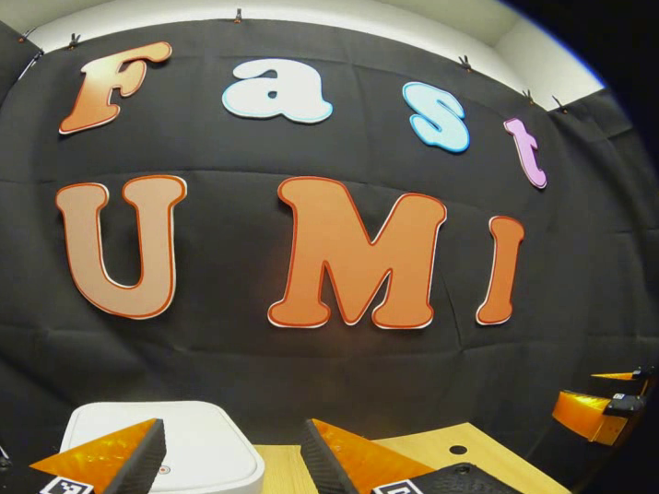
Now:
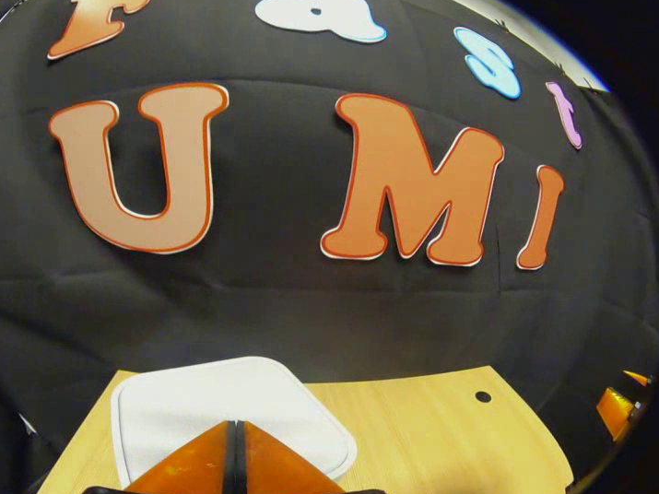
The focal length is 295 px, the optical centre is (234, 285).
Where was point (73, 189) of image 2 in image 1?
[70, 257]
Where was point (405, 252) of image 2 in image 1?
[350, 320]
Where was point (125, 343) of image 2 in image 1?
[102, 396]
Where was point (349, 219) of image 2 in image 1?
[292, 292]
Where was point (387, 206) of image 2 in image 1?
[327, 279]
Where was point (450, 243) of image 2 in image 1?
[395, 308]
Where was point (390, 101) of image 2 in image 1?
[327, 180]
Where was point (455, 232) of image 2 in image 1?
[400, 297]
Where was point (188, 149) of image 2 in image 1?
[157, 232]
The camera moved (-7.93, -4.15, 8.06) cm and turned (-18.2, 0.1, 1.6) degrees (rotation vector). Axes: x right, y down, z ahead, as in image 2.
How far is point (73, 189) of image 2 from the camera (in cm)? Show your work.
Match in image 1: (70, 257)
Lens distortion: too large to triangulate
Depth by eye ≈ 43.9 cm
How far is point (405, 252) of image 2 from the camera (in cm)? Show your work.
Match in image 1: (350, 320)
Lens distortion: too large to triangulate
Depth by eye ≈ 47.0 cm
